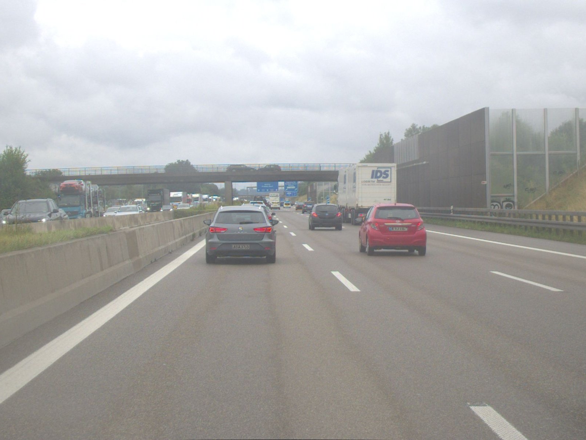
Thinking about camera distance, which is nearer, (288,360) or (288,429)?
(288,429)

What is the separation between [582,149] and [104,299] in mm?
62988

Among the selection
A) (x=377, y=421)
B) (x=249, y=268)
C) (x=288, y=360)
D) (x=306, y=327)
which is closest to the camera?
(x=377, y=421)

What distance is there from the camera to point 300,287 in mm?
22139

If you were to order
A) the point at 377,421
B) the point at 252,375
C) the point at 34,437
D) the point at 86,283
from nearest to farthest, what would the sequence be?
1. the point at 34,437
2. the point at 377,421
3. the point at 252,375
4. the point at 86,283

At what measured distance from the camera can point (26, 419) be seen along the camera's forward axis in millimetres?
8761

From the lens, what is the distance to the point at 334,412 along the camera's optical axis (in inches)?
360

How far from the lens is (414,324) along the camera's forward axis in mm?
15428

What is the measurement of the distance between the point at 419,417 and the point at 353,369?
8.63 feet

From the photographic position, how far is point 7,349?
12.6m

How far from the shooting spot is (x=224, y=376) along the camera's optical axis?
11.0m

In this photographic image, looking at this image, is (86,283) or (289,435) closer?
(289,435)

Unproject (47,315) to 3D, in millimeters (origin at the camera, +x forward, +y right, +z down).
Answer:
(15014, -2943, 1138)

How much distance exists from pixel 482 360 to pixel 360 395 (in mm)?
2607

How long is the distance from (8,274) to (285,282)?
10.6 meters

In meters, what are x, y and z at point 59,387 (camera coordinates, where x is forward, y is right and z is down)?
(10.16, -1.90, 1.35)

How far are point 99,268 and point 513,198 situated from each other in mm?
60582

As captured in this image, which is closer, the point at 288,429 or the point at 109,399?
the point at 288,429

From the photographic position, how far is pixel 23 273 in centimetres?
1434

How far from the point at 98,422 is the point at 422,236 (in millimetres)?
25723

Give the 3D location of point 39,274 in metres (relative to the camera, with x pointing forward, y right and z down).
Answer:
(15.04, -3.05, 0.65)

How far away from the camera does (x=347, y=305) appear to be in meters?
18.2

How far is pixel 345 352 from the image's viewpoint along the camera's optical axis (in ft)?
41.6
